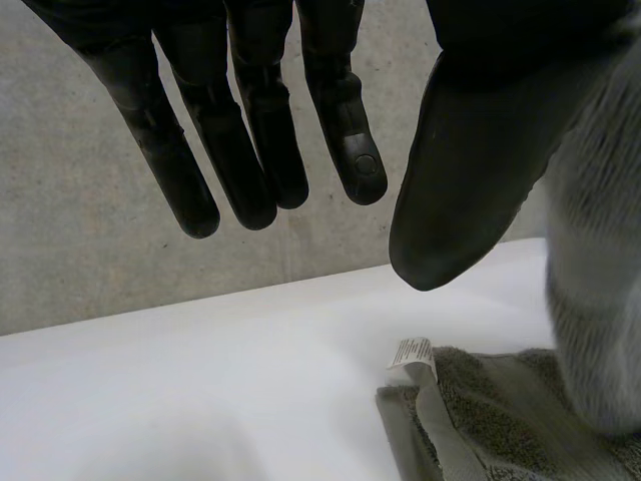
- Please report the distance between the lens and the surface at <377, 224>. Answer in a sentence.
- The surface at <377, 224> appears at a camera distance of 80.6 centimetres.
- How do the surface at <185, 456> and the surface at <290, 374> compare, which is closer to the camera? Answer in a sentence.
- Of the two, the surface at <185, 456> and the surface at <290, 374>, the one nearest the camera is the surface at <185, 456>.
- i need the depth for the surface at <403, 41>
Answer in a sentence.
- The distance between the lens and the surface at <403, 41> is 77.8 centimetres.
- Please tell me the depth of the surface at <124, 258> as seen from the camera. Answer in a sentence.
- In this image, the depth of the surface at <124, 258> is roughly 63.2 centimetres.
